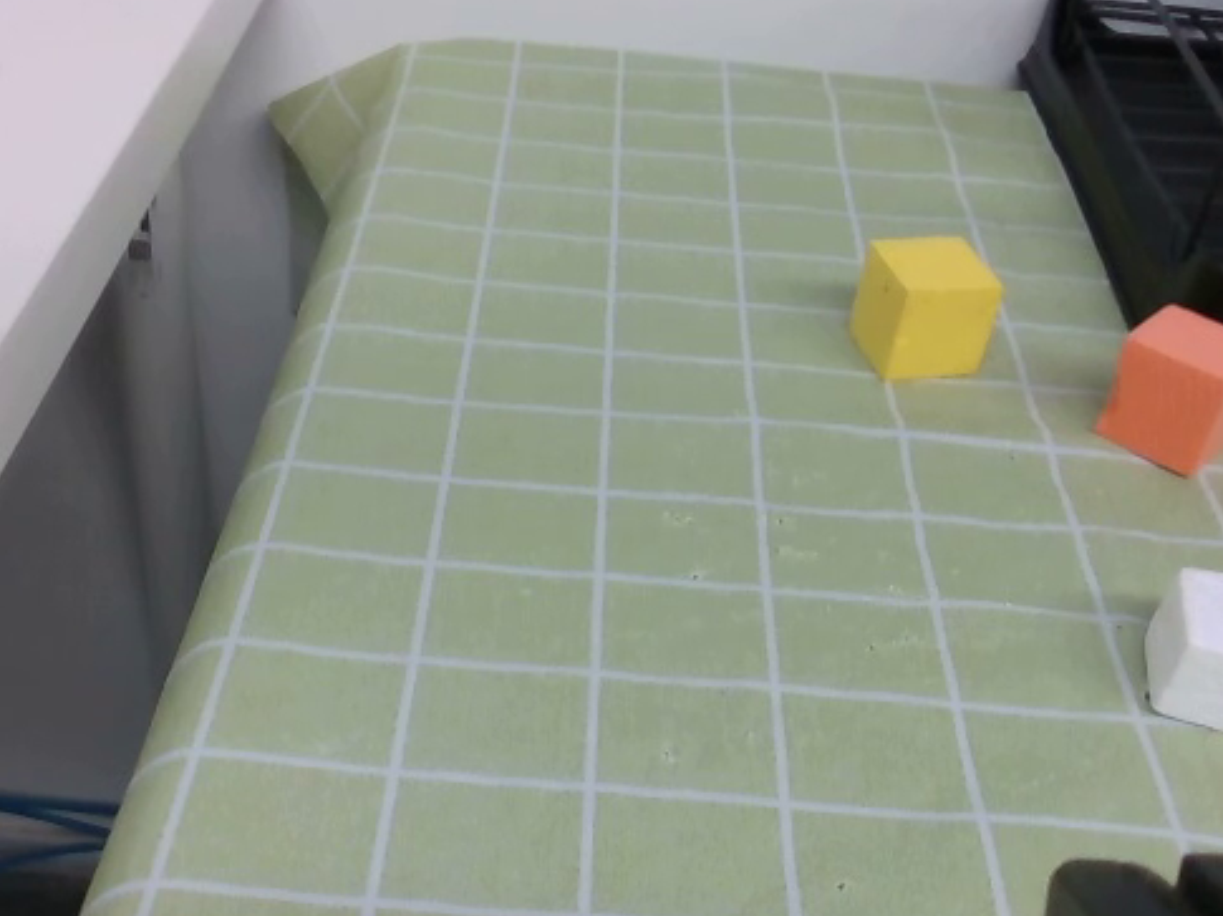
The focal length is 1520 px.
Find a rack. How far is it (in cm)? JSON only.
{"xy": [1151, 84], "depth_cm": 73.0}
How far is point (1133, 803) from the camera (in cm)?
39.4
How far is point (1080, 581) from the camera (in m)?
0.463
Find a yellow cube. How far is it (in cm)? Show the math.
Location: (926, 301)
Endpoints: (853, 309), (997, 309)
Apparent size = 997 - 853 = 144 px
Actual size ≈ 5.2 cm
Distance from the camera = focal length × actual size / apparent size = 1520 × 5.2 / 144 = 54.9 cm
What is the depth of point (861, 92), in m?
0.754
